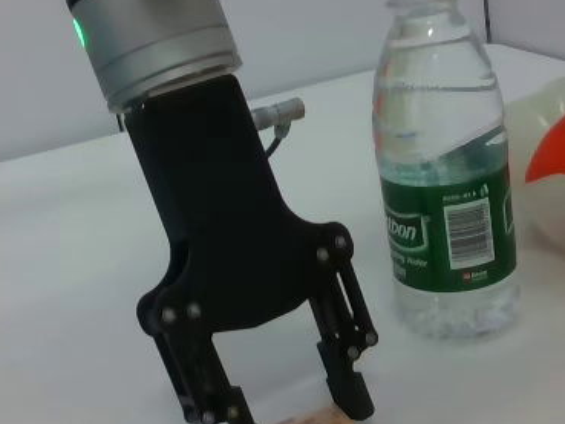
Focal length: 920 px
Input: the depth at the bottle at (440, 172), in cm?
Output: 40.7 cm
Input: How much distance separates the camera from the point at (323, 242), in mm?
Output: 353 mm
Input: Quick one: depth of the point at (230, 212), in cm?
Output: 33.6 cm
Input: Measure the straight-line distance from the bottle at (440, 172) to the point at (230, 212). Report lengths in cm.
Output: 11.4 cm
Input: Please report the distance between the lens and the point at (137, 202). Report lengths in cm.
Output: 70.2 cm
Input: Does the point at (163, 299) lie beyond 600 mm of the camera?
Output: Nope
